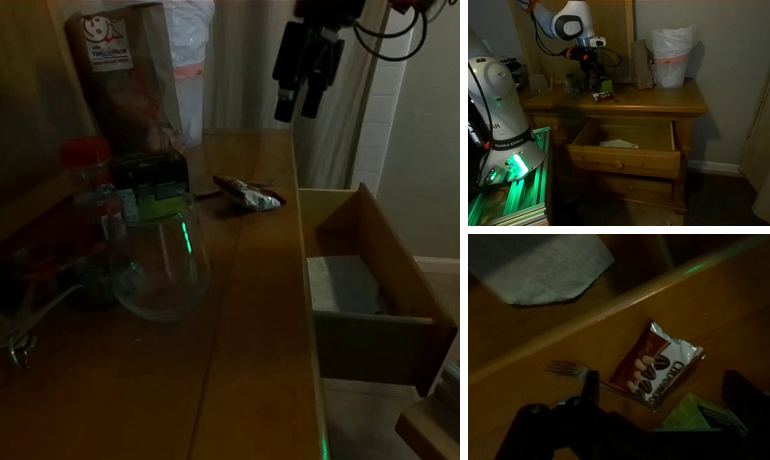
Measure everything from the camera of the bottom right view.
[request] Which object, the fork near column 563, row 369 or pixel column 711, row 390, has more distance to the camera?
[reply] Pixel column 711, row 390.
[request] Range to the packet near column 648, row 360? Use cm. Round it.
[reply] 28 centimeters.
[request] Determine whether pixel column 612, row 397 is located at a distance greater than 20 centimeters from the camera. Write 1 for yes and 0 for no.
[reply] 1
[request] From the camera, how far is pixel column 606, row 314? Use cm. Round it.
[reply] 27 centimeters.
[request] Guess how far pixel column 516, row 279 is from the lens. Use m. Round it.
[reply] 0.47 meters.
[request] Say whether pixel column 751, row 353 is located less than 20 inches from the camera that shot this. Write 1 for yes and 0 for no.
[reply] 1
